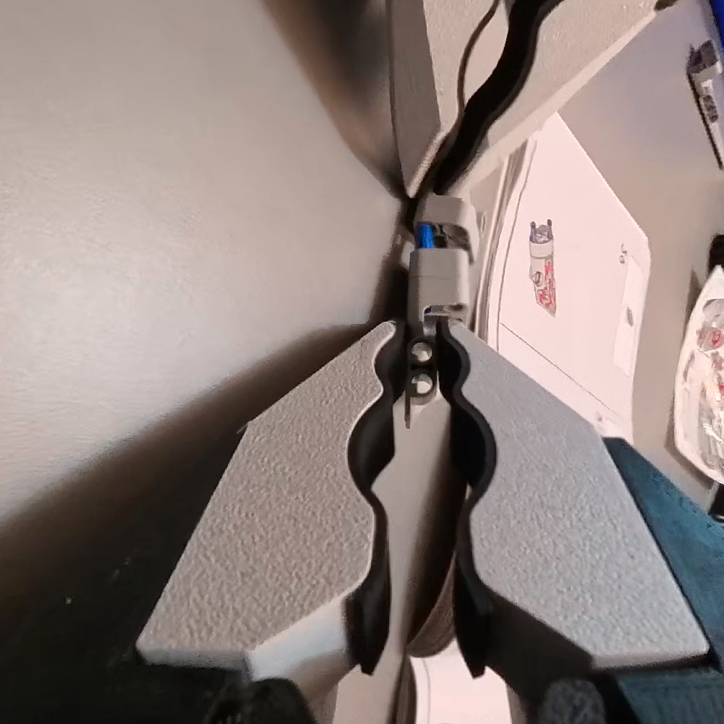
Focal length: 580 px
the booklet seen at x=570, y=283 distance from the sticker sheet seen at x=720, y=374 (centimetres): 21
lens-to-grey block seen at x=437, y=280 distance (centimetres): 14
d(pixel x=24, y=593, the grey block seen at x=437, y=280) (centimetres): 10
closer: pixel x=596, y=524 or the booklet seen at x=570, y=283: pixel x=596, y=524
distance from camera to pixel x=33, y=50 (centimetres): 10
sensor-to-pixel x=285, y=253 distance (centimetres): 13
